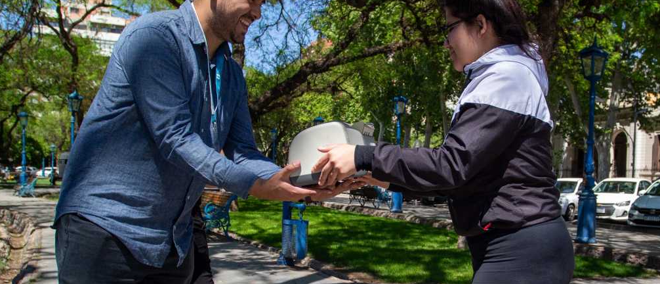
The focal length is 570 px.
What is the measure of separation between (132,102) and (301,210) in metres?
6.77

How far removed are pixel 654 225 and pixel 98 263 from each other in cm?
1929

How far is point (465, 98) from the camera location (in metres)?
1.98

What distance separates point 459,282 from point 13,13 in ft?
29.8

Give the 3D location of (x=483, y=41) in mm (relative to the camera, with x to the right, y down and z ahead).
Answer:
(573, -374, 2148)

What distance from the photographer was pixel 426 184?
1.89 meters

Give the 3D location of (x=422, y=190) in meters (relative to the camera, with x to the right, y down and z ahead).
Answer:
(0.34, 0.18, 2.08)

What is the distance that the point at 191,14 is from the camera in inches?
84.4

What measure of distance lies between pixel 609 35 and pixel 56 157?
246 ft

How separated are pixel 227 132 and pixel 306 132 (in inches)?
13.9

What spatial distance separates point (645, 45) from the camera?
21311 mm

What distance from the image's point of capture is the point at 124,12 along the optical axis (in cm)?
2300

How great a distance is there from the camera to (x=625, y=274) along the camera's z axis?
8.67 m

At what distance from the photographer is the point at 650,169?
43.7m

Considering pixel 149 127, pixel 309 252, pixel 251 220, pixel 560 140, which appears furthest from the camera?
pixel 560 140

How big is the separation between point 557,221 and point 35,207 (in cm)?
1913

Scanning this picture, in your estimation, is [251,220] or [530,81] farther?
[251,220]

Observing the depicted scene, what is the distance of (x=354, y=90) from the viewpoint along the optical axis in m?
31.8

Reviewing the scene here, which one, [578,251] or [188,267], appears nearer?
[188,267]

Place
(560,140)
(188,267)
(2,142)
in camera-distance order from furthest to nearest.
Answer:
(560,140)
(2,142)
(188,267)

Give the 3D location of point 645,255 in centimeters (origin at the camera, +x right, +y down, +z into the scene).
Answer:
(536, 192, 975)

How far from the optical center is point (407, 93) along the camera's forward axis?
115ft

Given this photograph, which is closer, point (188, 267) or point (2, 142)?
point (188, 267)
